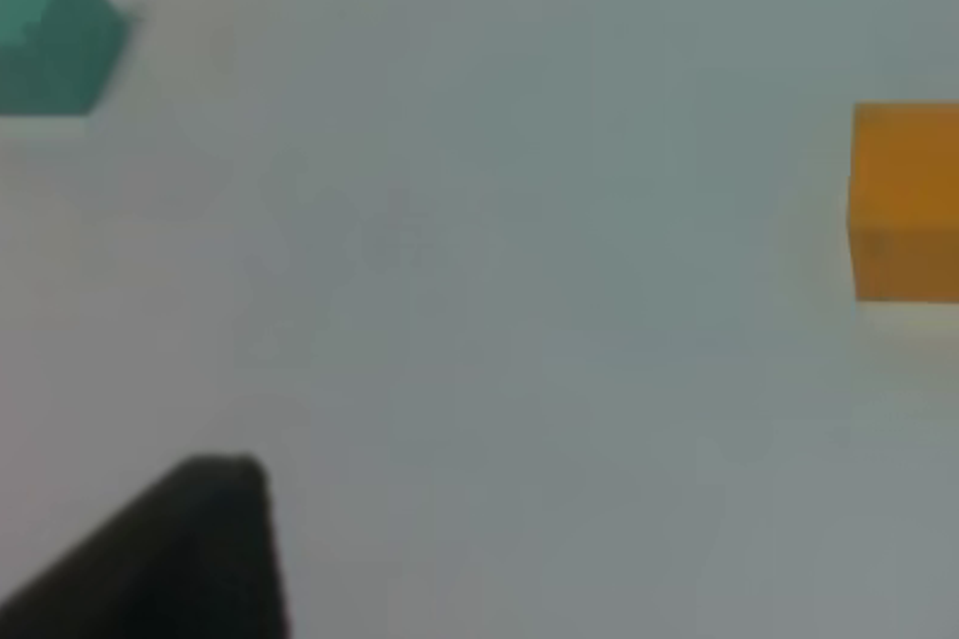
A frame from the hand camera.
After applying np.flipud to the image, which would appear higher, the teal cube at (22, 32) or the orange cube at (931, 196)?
the orange cube
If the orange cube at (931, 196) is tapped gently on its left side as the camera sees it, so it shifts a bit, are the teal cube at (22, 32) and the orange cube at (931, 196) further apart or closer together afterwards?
further apart
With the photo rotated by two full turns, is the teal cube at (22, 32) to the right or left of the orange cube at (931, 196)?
left
